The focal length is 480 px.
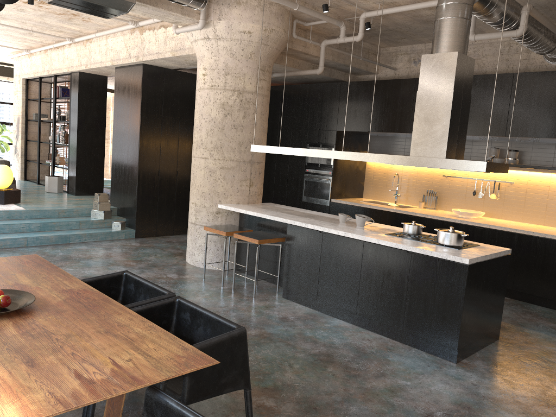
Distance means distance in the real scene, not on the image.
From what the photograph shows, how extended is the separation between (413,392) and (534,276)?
3567mm

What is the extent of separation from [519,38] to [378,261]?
3.38 m

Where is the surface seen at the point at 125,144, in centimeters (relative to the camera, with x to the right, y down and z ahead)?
(-273, -116, 865)

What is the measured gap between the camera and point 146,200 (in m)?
8.56

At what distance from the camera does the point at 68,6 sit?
498cm

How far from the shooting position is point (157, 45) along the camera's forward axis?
7561 mm

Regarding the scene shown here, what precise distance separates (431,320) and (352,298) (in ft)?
2.92

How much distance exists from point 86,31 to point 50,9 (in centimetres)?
139

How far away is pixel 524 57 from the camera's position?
287 inches

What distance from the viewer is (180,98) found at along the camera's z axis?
28.7 ft

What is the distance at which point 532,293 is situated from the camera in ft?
20.8

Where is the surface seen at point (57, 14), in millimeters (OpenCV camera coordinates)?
(-3613, -3176, 7901)

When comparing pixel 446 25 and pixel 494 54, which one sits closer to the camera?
pixel 446 25

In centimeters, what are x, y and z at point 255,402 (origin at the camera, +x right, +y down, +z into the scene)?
(-16, 135, 334)

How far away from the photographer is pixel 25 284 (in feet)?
10.2

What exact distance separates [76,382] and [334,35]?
7051mm

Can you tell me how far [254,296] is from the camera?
18.7 ft

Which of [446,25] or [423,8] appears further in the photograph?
[423,8]

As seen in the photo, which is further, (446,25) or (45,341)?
(446,25)

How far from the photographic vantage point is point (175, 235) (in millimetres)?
9049

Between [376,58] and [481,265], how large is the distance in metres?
5.71

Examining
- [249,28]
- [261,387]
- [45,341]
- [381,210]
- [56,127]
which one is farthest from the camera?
[56,127]

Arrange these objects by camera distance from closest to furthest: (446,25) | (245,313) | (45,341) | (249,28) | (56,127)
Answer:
(45,341)
(446,25)
(245,313)
(249,28)
(56,127)
